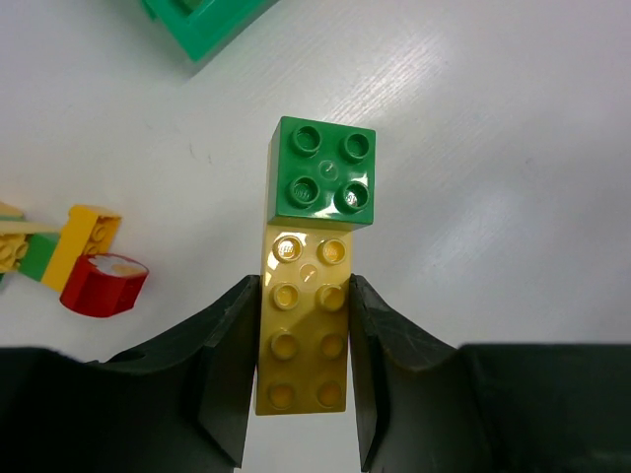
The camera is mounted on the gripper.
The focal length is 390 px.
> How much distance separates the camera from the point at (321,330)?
About 13.3 centimetres
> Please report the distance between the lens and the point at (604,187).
About 38.8 centimetres
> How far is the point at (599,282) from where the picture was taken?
About 39.9 centimetres
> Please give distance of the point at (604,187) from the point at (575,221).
About 4.6 centimetres
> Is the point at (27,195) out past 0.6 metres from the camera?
No
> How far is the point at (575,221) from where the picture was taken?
About 38.7 centimetres
